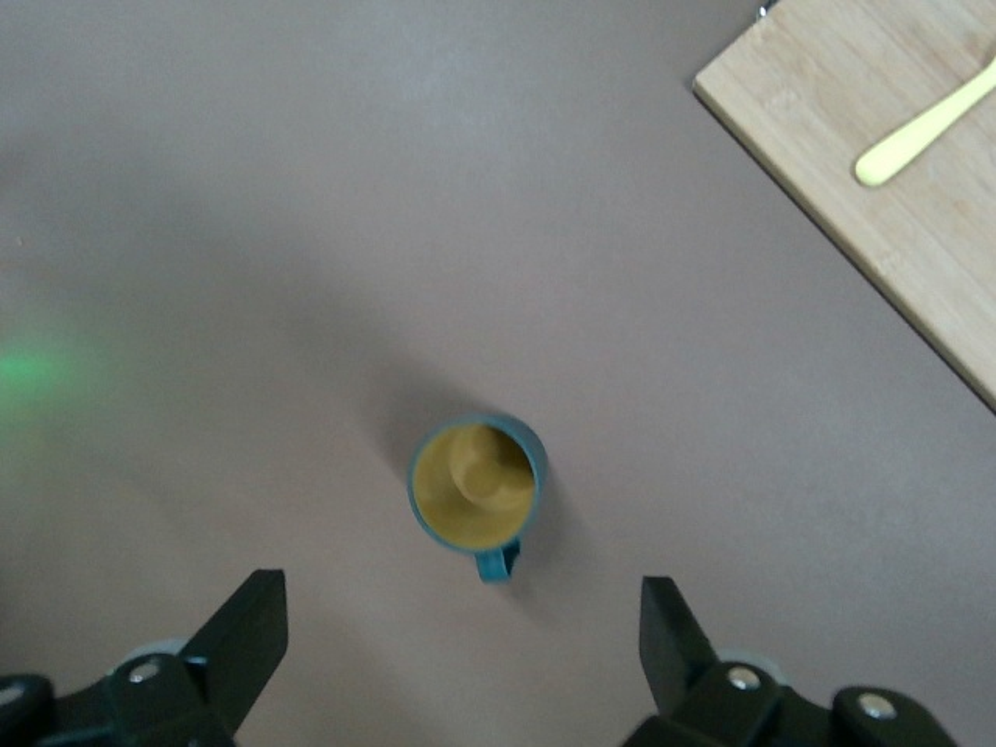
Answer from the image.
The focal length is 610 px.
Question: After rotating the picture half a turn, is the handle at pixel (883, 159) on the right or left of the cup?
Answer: left

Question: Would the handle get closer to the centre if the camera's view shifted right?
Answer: yes

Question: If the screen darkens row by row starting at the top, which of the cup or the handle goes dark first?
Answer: the handle

